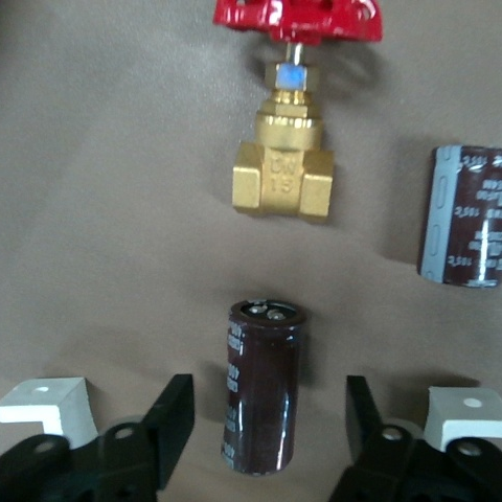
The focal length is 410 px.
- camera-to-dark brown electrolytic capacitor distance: 6 in
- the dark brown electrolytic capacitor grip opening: 1 in
